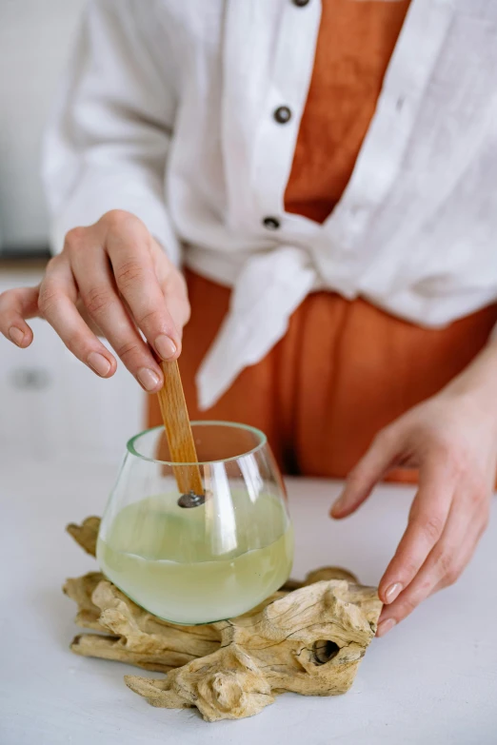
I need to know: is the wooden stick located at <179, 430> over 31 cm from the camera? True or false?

true

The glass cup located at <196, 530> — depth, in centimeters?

Its depth is about 62.5 cm.

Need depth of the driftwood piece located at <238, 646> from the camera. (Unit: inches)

24.7 in from the camera.

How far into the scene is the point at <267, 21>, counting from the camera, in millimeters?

It's roughly 824 mm from the lens.

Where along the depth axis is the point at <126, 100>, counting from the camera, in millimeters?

It's 945 mm away.

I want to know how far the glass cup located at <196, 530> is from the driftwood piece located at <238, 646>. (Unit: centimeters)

That's roughly 7.5 cm.

